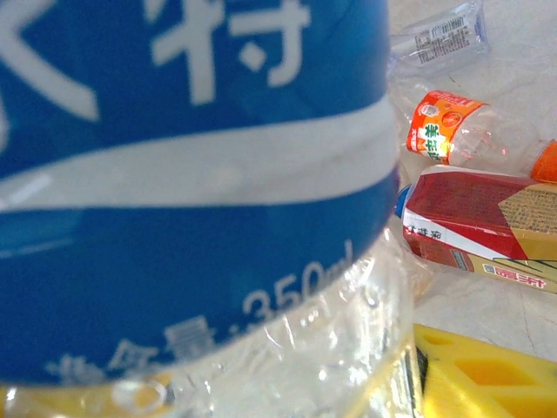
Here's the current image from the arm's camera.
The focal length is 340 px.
Query: Work out whether the spot at pixel (x=536, y=64) or the spot at pixel (x=535, y=328) is the more distant one.
A: the spot at pixel (x=536, y=64)
B: the spot at pixel (x=535, y=328)
Result: A
Query: depth check: the spot at pixel (x=409, y=117) vs the spot at pixel (x=545, y=255), which is farther
A: the spot at pixel (x=409, y=117)
B: the spot at pixel (x=545, y=255)
Result: A
Query: Tell me the distance from the camera to the spot at pixel (x=463, y=286).
A: 16.0 centimeters
B: 26.9 centimeters
Result: B
Query: Find the depth of the spot at pixel (x=527, y=87).
A: 29.3 centimeters
B: 57.9 centimeters
Result: A
Query: What's the depth to the spot at pixel (x=489, y=42)?
A: 33.0 centimeters
B: 16.1 centimeters
Result: A
Query: What's the straight distance from the spot at pixel (x=409, y=117) over to the spot at pixel (x=527, y=87)?
A: 10.7 centimeters
B: 18.4 centimeters
Result: A
